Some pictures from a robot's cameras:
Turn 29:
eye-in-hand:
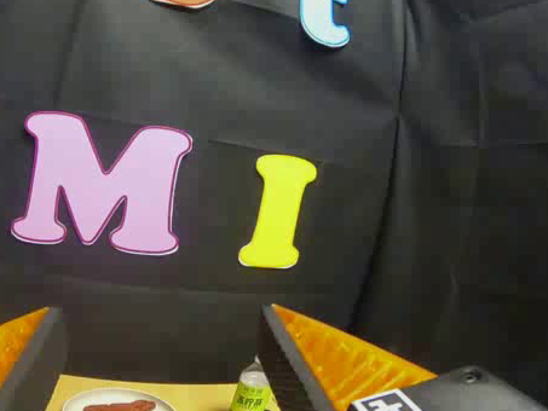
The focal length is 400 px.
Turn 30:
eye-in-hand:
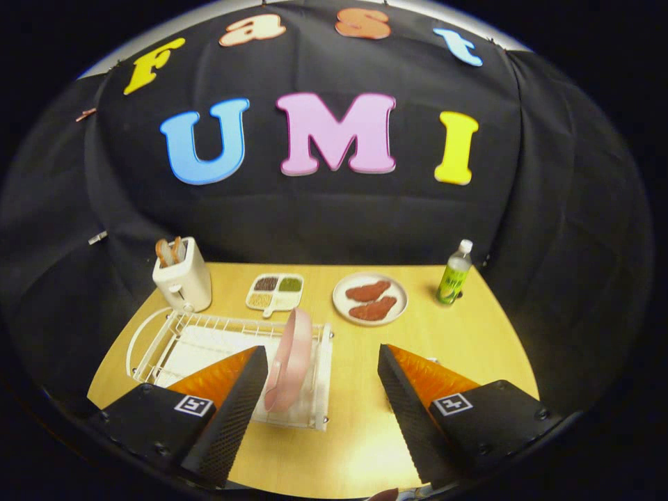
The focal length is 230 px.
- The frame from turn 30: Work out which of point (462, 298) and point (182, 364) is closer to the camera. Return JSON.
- {"value": "point (182, 364)"}
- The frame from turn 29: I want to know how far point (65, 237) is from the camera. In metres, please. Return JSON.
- {"value_m": 0.713}
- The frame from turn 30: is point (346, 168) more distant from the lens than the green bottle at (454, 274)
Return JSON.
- {"value": true}
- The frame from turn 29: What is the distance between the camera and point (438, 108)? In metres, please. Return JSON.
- {"value_m": 0.990}
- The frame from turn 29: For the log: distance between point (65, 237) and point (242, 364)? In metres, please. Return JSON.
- {"value_m": 0.555}
